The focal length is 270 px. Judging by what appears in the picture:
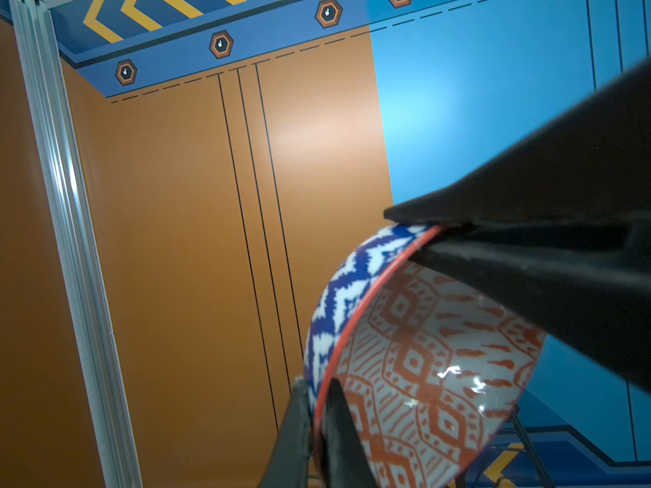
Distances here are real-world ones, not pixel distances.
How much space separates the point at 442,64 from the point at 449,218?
0.49 m

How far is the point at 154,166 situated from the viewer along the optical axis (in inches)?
20.48

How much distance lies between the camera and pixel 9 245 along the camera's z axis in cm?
43.7

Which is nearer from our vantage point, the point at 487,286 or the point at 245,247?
the point at 487,286

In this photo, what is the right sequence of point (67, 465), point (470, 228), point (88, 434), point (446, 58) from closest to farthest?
point (470, 228) → point (446, 58) → point (67, 465) → point (88, 434)

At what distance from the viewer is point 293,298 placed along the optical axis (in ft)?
1.68

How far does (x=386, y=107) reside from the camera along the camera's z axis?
464 mm

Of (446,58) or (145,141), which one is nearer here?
(446,58)

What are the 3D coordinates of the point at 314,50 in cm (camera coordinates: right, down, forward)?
(-2.0, -31.5, 46.9)

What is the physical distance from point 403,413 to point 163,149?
0.57 metres

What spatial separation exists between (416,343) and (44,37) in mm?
804

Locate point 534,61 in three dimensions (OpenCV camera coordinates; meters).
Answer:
(0.327, -0.267, 0.433)

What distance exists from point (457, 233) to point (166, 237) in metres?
0.57

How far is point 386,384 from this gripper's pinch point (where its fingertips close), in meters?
0.05

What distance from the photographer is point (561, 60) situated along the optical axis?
0.43 m

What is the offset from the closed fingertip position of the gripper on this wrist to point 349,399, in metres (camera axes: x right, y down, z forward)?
(0.014, 0.015, 0.028)

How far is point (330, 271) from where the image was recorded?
1.635 feet

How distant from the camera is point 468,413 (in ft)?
0.43

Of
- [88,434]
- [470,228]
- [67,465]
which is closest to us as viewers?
[470,228]

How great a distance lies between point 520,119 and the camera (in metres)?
0.44

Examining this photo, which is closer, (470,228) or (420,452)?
(470,228)

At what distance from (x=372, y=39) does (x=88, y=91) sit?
549 mm

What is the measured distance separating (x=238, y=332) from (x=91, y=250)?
0.34 m

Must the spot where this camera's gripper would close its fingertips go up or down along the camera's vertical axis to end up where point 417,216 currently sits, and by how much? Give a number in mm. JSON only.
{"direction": "up", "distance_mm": 57}

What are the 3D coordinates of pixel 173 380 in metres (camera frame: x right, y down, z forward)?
(-0.312, 0.261, 0.556)

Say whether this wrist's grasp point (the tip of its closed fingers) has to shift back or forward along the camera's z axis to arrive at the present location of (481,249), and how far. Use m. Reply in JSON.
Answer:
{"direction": "back", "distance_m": 0.032}

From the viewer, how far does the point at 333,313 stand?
79 millimetres
